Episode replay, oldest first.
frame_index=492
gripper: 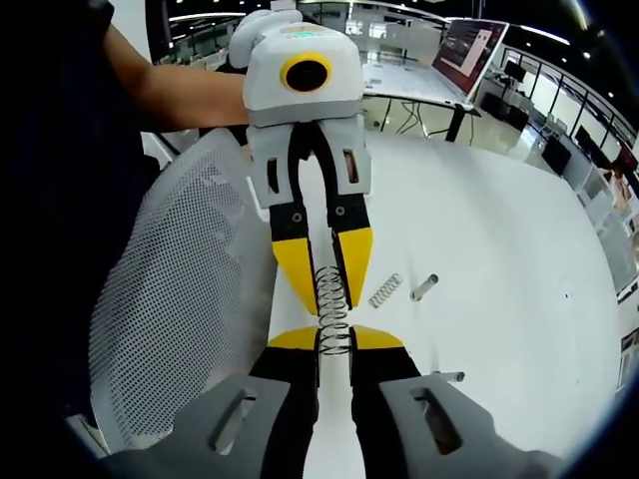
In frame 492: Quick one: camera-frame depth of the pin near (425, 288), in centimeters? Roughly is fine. 22
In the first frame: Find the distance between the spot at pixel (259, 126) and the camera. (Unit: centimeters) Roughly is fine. 12
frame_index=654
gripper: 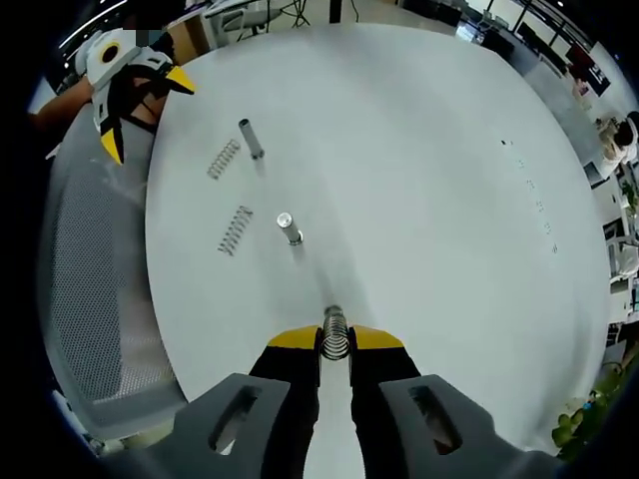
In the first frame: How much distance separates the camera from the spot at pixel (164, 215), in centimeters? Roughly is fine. 16
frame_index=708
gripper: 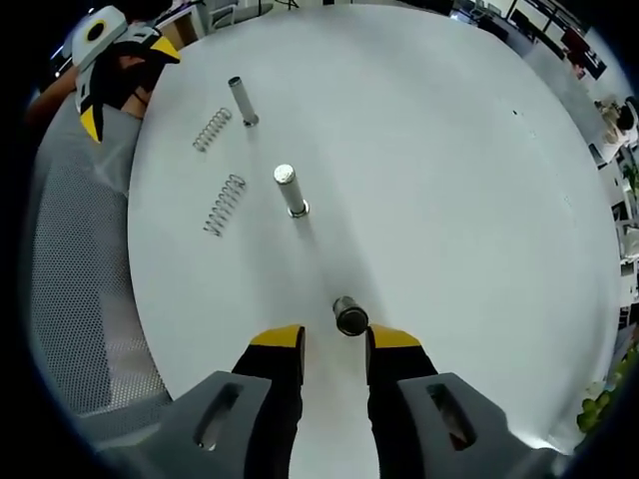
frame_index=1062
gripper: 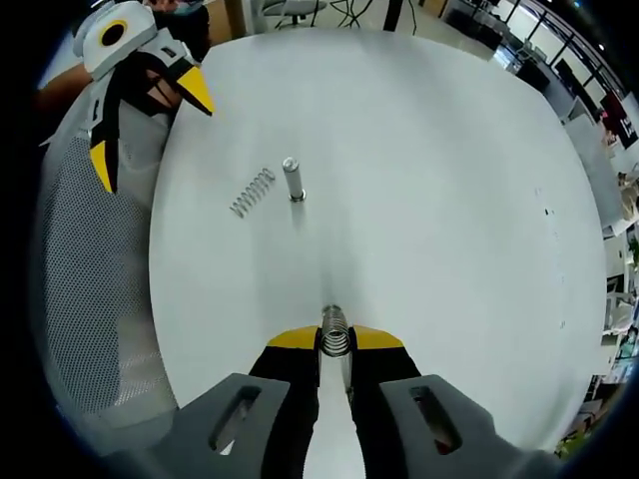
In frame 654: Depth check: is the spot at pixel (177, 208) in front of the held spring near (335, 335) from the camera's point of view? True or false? False
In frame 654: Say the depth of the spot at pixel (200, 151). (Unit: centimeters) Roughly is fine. 24
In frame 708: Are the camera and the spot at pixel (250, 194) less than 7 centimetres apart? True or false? False
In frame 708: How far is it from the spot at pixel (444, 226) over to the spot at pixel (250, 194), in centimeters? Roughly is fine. 17
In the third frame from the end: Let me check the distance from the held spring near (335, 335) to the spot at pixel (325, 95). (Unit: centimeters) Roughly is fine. 30
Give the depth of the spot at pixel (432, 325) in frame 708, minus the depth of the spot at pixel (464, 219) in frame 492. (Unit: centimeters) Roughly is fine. -19
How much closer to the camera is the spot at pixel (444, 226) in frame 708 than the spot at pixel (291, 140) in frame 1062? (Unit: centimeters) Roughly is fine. 5
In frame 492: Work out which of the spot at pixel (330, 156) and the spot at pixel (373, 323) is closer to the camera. spot at pixel (330, 156)
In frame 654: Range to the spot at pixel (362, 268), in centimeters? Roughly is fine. 20
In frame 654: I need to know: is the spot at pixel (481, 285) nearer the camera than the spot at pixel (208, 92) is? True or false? True
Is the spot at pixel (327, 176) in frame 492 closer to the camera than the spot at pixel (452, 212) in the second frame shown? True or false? True
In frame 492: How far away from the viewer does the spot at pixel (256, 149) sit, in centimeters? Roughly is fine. 13
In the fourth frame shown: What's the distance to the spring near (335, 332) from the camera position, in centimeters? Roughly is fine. 11
